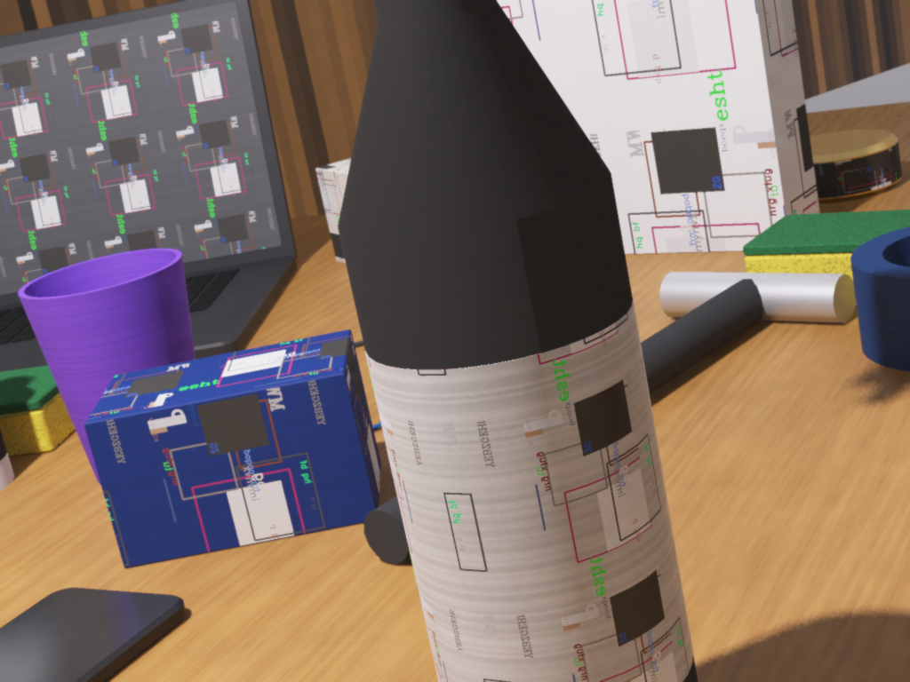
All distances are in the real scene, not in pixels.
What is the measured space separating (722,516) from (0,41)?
823mm

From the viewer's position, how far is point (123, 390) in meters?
0.737

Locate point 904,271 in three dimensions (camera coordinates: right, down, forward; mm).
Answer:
(217, -34, 757)

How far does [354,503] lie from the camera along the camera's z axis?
0.712 meters

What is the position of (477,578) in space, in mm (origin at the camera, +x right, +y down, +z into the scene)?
(6, 64, 425)

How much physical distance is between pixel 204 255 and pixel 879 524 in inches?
29.37

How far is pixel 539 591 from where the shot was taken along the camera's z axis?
42.1 centimetres

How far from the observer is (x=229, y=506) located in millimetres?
711

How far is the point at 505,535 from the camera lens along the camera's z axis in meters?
0.418

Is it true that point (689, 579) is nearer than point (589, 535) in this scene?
No

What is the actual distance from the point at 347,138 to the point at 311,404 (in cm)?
390.0

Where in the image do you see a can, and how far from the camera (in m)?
[855,163], 1.094 m

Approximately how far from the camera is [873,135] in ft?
3.707

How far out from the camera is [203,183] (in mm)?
1240

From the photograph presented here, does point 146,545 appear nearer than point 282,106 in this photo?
Yes

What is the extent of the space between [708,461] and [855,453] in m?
0.065

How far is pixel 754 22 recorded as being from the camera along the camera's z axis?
0.972m

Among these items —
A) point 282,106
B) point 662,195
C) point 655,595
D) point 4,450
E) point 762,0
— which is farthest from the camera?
point 282,106
